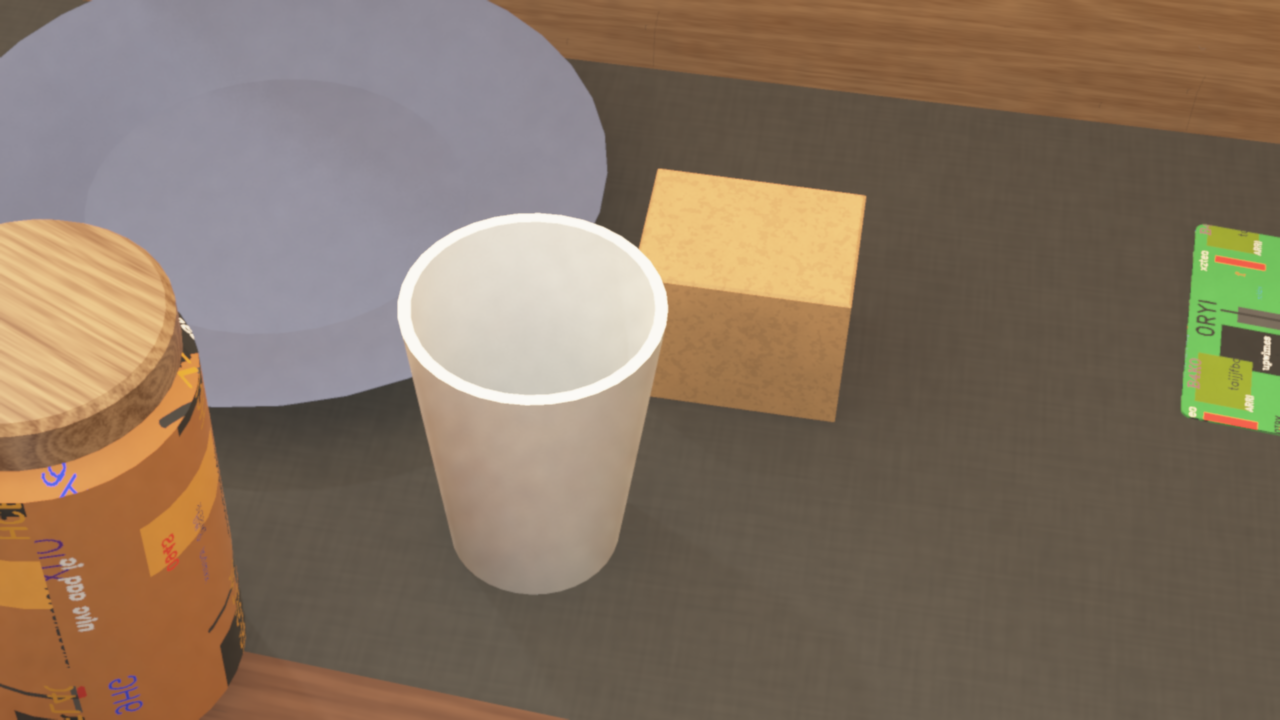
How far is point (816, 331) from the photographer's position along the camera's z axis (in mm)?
590

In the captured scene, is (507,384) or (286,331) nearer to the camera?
(507,384)

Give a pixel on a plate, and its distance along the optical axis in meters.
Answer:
[293, 162], 0.682 meters

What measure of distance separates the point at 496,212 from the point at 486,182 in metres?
0.016

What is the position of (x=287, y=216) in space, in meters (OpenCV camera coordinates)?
(-0.111, -0.045, 0.664)

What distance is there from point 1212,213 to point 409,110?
0.265 meters

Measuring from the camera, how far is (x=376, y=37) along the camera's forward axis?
71.6cm

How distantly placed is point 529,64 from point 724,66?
0.376 feet

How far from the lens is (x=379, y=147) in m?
0.688

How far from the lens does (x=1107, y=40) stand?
754 mm

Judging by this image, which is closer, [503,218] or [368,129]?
[503,218]

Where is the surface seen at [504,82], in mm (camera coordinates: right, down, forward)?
(-45, -92, 697)

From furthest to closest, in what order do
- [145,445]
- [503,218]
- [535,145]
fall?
[535,145], [503,218], [145,445]

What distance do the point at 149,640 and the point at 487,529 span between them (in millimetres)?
95

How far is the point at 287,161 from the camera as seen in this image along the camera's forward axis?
68.2 cm

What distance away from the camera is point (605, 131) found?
2.308ft

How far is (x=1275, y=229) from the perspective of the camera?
0.680 meters

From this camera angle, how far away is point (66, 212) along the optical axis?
0.660 metres
